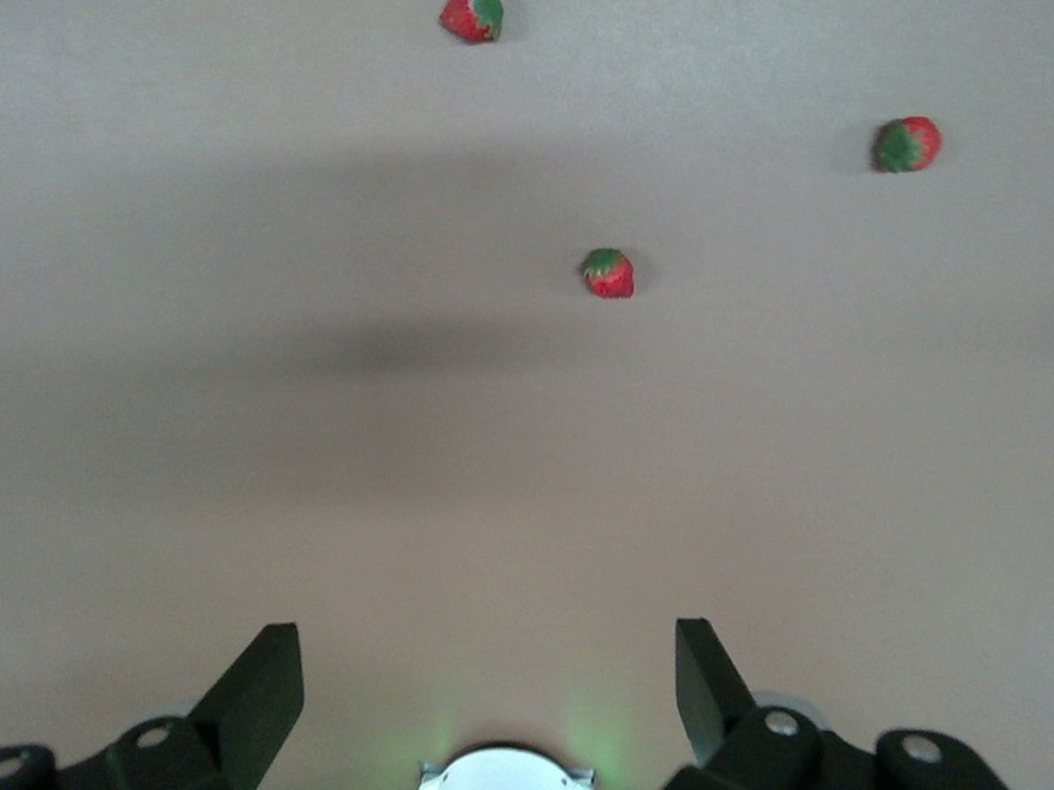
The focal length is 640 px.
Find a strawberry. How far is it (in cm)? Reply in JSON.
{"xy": [909, 140], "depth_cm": 37.9}
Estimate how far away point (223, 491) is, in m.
0.538
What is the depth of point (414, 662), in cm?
60.8
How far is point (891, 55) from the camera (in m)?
0.379
